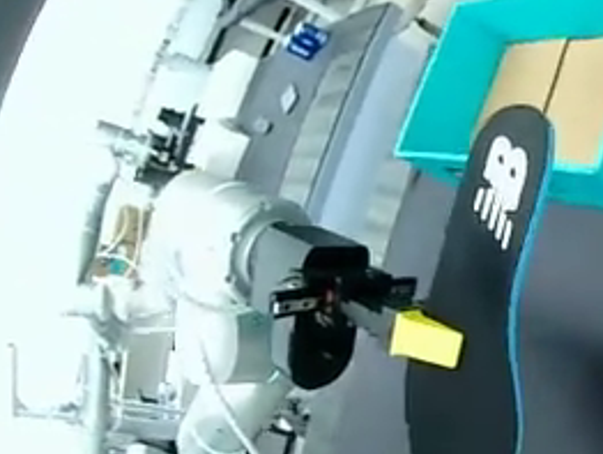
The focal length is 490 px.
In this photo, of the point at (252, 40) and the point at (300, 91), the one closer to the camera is the point at (300, 91).
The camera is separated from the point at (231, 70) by 8 feet.
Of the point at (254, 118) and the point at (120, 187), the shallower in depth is the point at (254, 118).
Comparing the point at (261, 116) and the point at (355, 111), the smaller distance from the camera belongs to the point at (355, 111).
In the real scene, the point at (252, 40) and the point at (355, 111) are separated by 12 feet, point to point.
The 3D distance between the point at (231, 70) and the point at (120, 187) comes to 8 feet.
